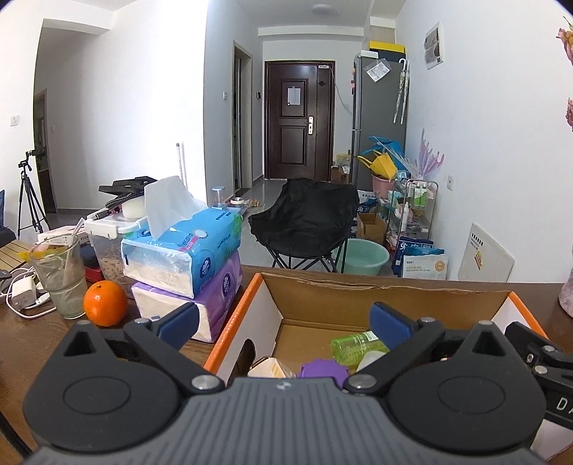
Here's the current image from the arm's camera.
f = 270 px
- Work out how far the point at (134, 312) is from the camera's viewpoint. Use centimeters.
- 31.7 centimeters
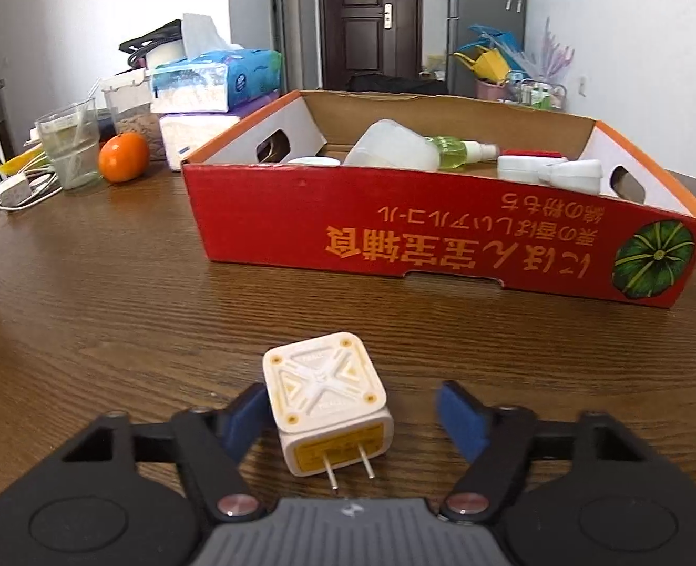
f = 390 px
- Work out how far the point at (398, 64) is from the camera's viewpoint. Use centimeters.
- 395.4 centimeters
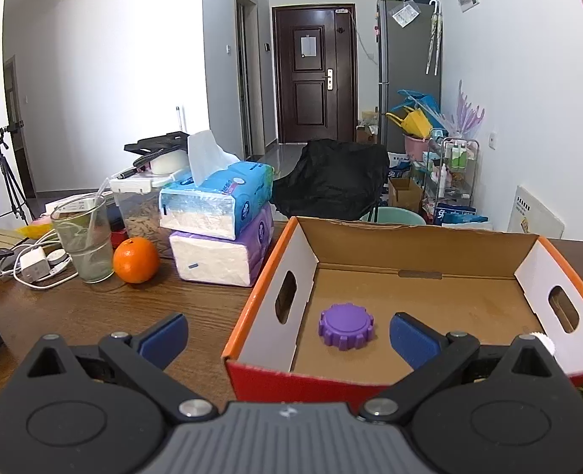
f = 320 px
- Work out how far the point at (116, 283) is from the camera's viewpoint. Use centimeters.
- 38.2 centimeters
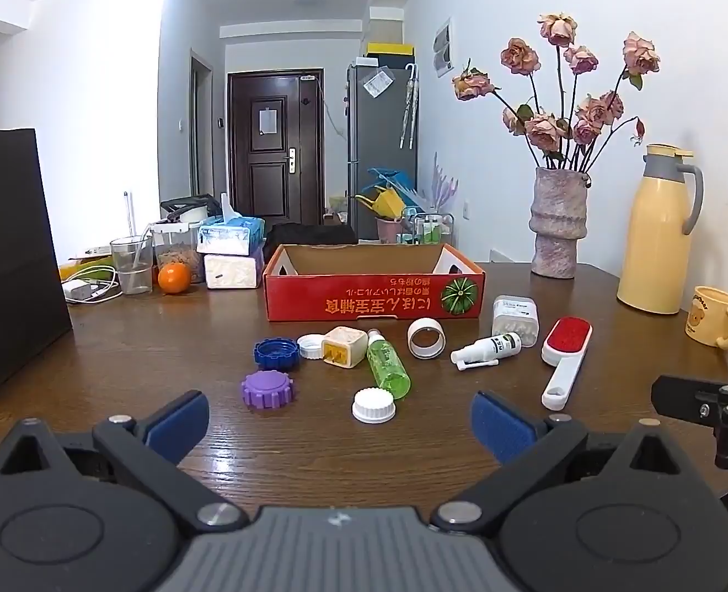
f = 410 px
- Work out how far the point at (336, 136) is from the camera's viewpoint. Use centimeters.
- 468.1 centimeters
